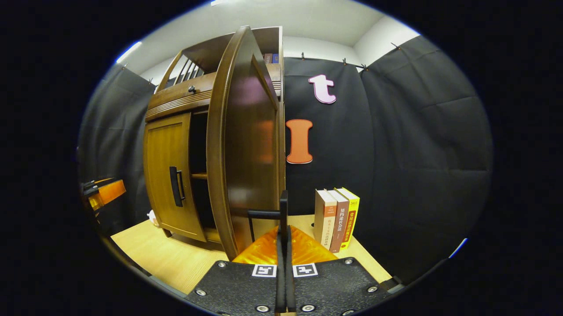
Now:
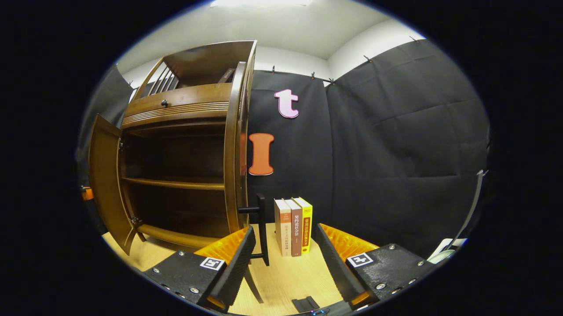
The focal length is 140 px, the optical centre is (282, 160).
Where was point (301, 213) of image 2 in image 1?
[348, 206]
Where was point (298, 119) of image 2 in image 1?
[336, 105]
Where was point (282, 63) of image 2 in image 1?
[310, 50]
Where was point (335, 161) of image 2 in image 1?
[376, 150]
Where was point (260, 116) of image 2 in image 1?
[296, 101]
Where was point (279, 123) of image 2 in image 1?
[317, 109]
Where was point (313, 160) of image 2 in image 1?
[354, 149]
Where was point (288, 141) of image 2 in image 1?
[327, 128]
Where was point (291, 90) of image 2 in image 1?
[325, 76]
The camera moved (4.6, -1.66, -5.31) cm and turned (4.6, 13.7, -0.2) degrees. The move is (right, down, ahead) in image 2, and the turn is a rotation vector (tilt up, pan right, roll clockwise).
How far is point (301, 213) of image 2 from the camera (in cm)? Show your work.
Match in image 1: (348, 206)
Lens distortion: too large to triangulate
Estimated depth: about 49.9 cm
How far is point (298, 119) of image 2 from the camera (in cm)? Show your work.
Match in image 1: (336, 105)
Lens distortion: too large to triangulate
Estimated depth: about 108.3 cm
